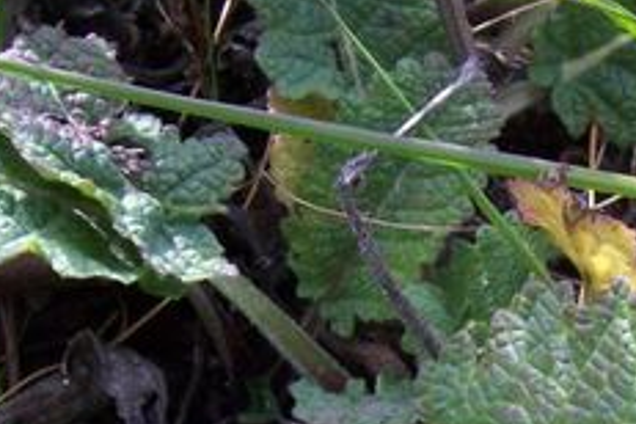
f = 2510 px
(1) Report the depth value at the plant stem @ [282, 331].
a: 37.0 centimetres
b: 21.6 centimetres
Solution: a: 37.0 centimetres
